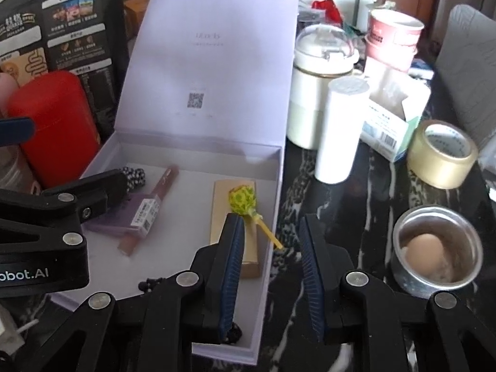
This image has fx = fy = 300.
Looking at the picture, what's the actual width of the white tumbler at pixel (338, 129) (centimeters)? About 4.6 cm
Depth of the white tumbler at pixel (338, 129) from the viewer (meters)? About 0.319 m
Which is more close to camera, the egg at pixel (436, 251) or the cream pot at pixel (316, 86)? The egg
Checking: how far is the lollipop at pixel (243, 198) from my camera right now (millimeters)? About 264 mm
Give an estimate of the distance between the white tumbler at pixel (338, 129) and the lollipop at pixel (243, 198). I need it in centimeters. About 13.1 cm
